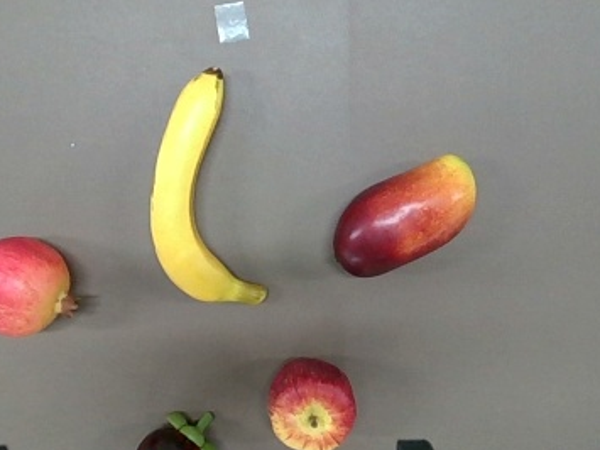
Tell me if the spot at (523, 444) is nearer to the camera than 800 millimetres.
Yes.

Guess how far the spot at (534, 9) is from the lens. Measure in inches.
Around 20.5 inches.

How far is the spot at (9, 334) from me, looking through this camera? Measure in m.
Around 0.490 metres.

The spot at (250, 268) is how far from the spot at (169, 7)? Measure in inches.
Around 8.6 inches.

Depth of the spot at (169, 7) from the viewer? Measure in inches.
Around 20.0 inches.

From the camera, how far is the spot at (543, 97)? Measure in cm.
Around 53.1 centimetres.

